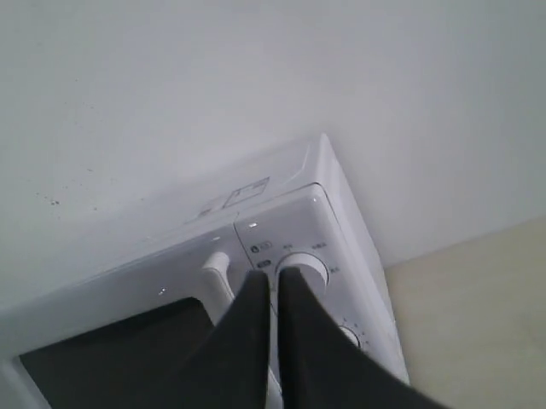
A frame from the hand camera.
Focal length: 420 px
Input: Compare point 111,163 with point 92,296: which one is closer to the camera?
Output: point 92,296
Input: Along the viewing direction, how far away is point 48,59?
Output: about 63.9 cm
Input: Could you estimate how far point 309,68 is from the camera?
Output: about 60.6 cm
